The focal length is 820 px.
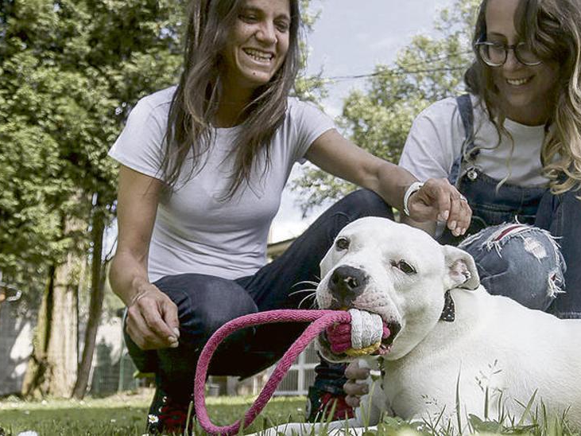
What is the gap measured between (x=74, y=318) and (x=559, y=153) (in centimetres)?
1264

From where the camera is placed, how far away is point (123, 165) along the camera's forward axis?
3.15m

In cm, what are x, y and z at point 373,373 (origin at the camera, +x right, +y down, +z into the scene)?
(24, 44, 231)

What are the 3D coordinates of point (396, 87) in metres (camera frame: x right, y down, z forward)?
(2.99, -3.69, 22.97)

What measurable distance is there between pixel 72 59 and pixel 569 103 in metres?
12.2

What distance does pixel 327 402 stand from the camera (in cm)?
301

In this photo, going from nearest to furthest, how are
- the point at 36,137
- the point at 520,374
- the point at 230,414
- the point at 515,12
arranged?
the point at 520,374, the point at 515,12, the point at 230,414, the point at 36,137

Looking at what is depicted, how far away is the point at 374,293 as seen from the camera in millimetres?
2097

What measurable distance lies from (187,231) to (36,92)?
11042 millimetres

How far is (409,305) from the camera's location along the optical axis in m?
2.17

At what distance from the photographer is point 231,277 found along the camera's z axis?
3325 millimetres

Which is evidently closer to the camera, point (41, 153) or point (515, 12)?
point (515, 12)

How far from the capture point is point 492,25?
9.59ft

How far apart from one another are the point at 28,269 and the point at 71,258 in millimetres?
1049

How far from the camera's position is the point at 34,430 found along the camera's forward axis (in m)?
2.99

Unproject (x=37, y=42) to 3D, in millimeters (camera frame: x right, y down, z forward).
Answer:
(-4160, -2895, 13841)

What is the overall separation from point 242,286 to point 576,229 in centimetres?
131

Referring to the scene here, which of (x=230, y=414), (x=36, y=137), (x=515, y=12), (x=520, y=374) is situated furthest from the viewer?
(x=36, y=137)

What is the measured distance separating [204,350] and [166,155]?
1.22 meters

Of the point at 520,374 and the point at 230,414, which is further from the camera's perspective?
the point at 230,414

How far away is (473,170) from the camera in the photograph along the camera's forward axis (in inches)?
120

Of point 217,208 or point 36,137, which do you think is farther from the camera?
point 36,137

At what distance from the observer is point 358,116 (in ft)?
71.5
